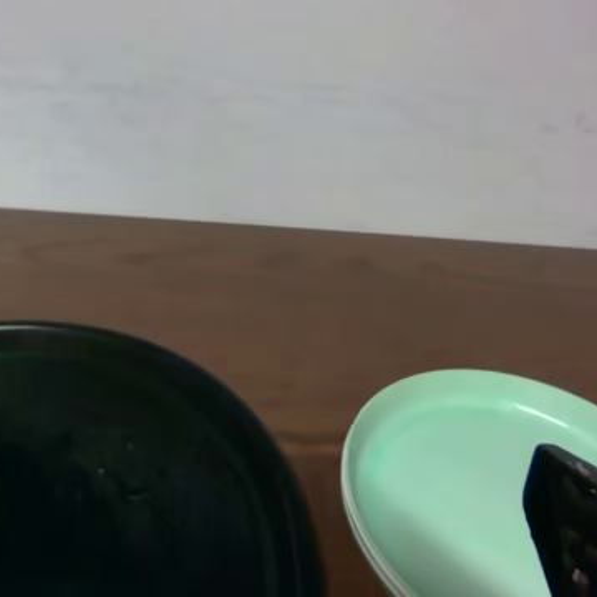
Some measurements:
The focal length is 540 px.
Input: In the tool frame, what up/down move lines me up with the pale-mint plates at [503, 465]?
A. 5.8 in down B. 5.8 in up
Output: A
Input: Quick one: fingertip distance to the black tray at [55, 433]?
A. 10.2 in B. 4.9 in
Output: A
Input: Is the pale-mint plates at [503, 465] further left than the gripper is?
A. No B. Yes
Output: A
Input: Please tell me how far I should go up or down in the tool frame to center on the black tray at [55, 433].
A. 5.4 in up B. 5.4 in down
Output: B
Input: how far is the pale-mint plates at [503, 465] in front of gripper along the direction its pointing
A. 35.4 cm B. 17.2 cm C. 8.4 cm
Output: B
